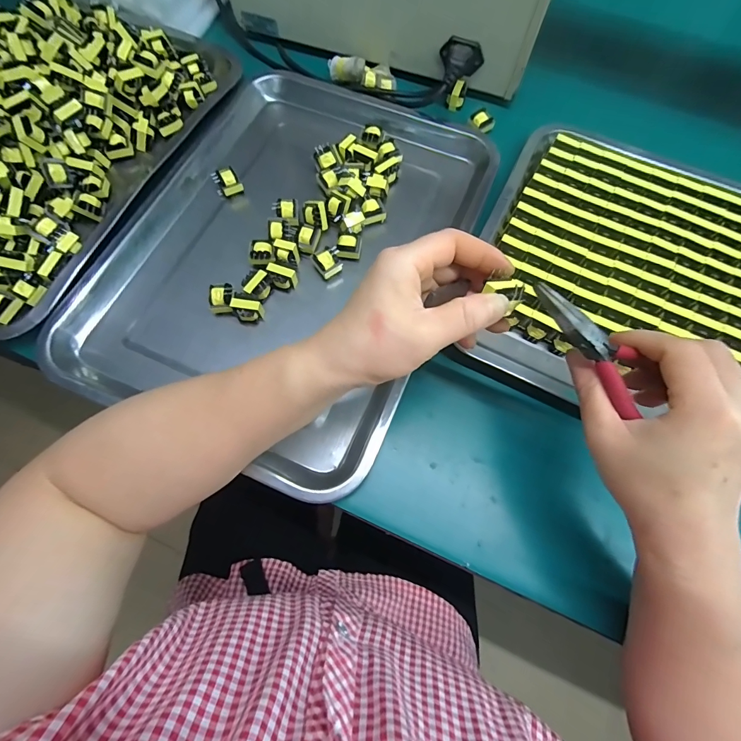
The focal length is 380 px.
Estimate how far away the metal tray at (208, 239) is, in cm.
35.3
